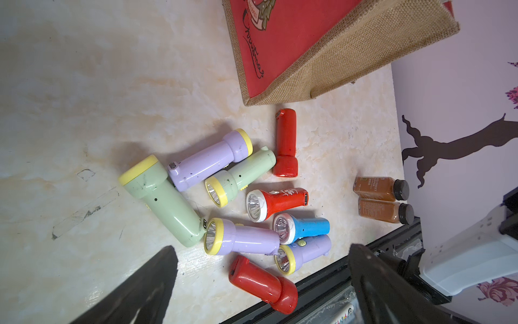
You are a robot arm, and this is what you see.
**Question:** After a vertical cut through the gripper's center, which piece, right or left, should I keep to hold on to the lilac flashlight at (189,171)?
**Answer:** left

**Question:** If the robot must leave behind whichever item appears nearer the top of the photo, which of the red flashlight at (251,278) or the lilac flashlight at (189,171) does it take?
**Answer:** the red flashlight

